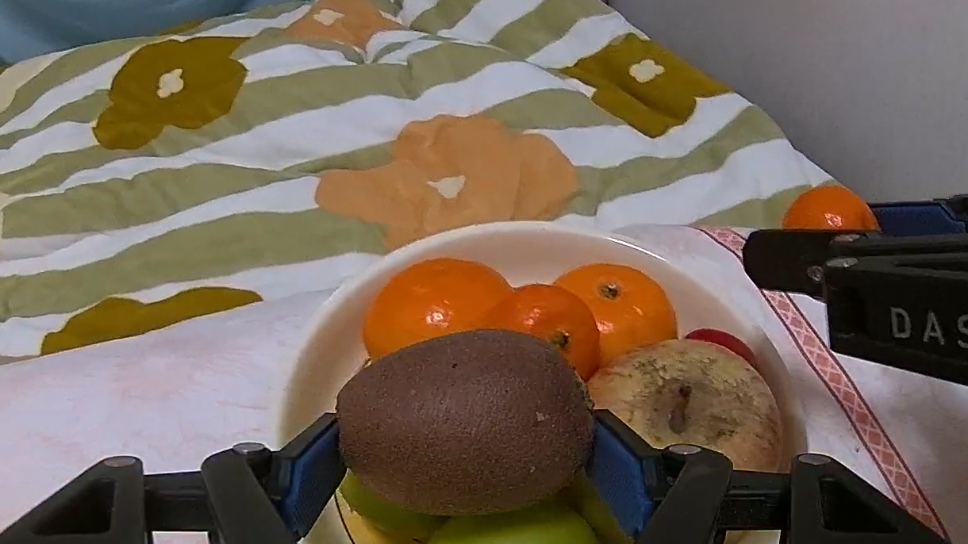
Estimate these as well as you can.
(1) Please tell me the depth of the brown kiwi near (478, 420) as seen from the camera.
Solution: 12.7 cm
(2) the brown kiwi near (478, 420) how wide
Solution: 5.9 cm
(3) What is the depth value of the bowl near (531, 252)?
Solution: 27.1 cm
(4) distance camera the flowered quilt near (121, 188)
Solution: 63.5 cm
